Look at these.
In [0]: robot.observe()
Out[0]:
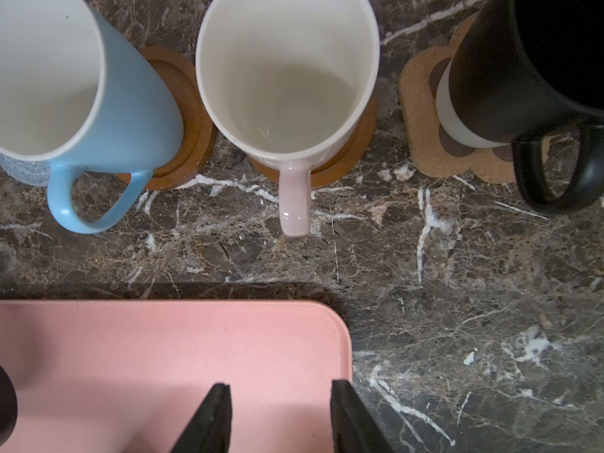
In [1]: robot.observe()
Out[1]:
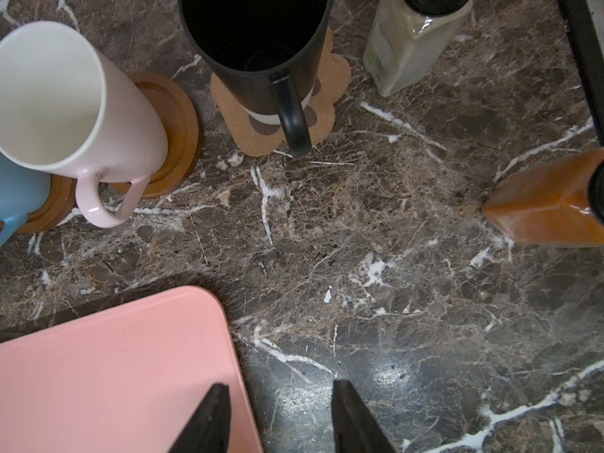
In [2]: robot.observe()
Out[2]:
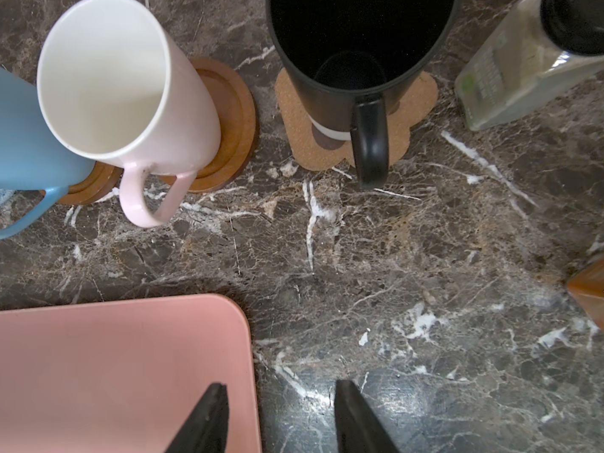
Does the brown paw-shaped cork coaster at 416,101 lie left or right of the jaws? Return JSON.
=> {"answer": "right"}
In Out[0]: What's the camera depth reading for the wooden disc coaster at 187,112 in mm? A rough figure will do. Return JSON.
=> {"answer_mm": 236}
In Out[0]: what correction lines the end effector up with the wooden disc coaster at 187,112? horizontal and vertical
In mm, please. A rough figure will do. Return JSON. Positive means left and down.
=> {"left_mm": 75, "down_mm": -66}
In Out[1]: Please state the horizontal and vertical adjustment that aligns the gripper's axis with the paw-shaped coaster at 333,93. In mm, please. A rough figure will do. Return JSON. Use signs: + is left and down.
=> {"left_mm": -49, "down_mm": -79}
